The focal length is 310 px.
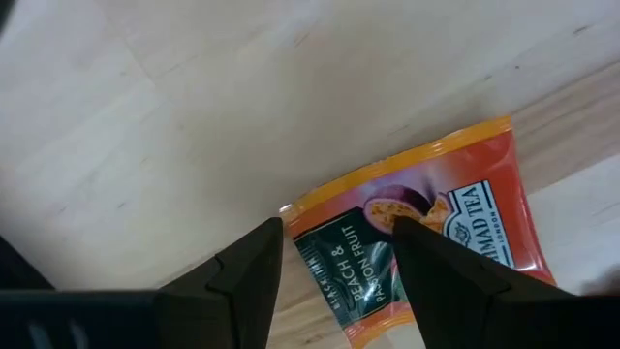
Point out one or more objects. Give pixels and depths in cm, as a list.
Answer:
- orange peach-and-passion-fruit sachet (465, 179): 9.8 cm

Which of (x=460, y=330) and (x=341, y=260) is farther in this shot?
(x=341, y=260)

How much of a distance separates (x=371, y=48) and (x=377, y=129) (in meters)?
0.023

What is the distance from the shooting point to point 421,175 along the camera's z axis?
3.90 inches

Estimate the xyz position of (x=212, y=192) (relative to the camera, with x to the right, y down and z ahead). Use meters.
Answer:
(-0.034, 0.005, 0.107)

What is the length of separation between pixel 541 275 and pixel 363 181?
0.224 feet

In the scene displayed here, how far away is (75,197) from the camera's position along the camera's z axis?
0.111 m

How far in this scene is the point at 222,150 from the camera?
0.102m

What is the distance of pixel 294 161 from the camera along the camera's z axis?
10.2cm

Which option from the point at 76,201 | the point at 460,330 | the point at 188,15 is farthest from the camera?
the point at 76,201

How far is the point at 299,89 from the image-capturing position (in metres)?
0.094

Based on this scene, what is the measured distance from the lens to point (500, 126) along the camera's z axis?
9.3 centimetres

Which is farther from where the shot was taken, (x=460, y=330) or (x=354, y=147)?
(x=354, y=147)

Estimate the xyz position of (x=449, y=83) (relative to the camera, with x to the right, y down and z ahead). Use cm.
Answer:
(4.0, -2.7, 9.1)

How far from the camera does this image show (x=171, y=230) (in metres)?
0.112

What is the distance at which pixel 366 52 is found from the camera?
9.0 cm

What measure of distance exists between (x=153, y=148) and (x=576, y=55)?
13.0 cm
